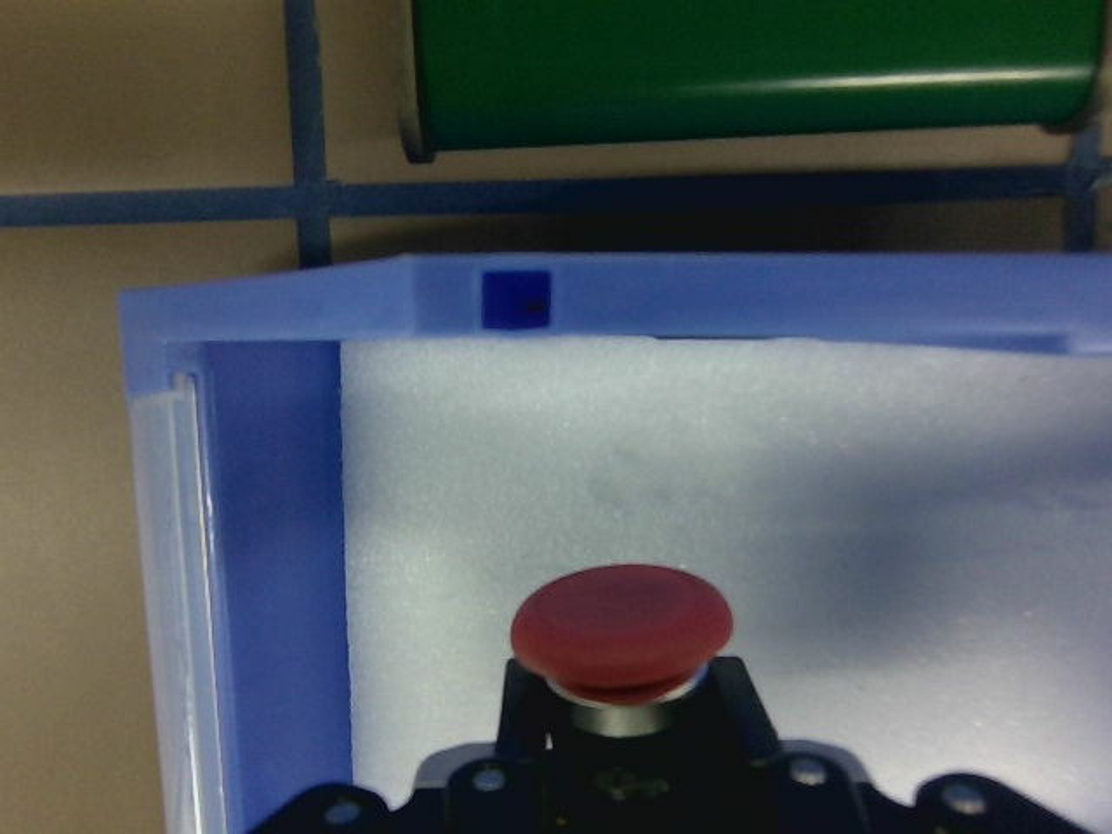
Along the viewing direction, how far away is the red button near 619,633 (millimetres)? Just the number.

132

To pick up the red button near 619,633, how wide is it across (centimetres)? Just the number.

3.7

